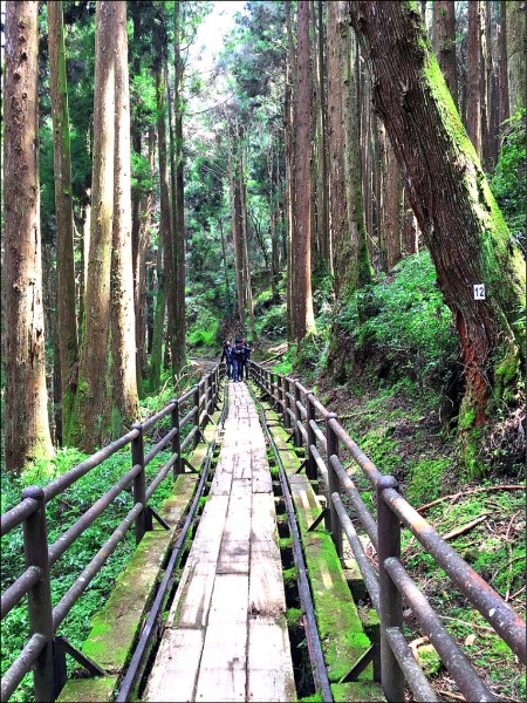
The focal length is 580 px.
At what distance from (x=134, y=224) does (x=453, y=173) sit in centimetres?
1938

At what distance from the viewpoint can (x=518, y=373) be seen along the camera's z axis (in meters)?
4.87

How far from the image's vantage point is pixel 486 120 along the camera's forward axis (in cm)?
2497

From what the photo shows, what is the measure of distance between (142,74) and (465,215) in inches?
684

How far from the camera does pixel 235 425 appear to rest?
39.7 ft

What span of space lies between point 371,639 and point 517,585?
109 cm

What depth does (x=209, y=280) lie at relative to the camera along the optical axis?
52594 mm

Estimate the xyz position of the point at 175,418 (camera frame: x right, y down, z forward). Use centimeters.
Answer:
(-104, 79, 686)

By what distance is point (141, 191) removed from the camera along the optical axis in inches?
838

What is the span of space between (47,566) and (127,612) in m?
1.14

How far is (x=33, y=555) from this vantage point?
2600 mm

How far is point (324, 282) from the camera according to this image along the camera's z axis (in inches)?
1088

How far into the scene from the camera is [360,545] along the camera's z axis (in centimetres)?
341

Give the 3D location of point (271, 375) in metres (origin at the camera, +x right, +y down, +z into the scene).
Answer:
(0.20, 0.62, 14.97)

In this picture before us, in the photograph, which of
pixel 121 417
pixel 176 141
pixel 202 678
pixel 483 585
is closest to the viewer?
pixel 483 585

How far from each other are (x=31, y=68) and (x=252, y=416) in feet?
27.1

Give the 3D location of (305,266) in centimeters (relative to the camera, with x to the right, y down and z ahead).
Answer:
(135, -277, 1894)

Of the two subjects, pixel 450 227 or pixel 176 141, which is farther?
pixel 176 141

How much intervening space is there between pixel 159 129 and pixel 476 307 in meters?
19.8

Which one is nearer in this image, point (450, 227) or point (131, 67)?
point (450, 227)

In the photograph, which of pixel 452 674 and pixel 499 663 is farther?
pixel 499 663

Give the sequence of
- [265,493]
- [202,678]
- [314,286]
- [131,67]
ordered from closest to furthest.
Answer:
[202,678]
[265,493]
[131,67]
[314,286]

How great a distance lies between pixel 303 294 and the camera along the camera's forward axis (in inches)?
763
